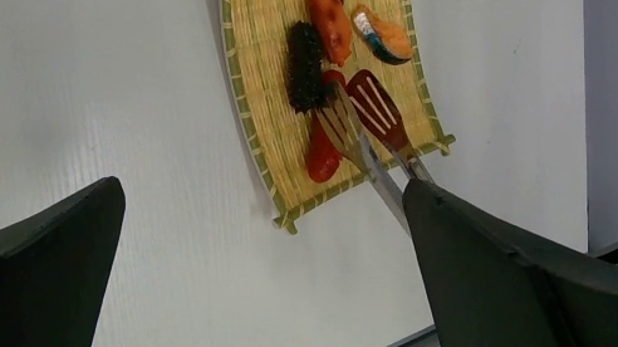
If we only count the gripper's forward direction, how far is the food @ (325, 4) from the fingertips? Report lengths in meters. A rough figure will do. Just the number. 0.26
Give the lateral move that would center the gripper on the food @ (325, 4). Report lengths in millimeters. right 44
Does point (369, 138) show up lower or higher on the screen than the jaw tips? higher
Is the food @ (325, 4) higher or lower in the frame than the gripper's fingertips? higher
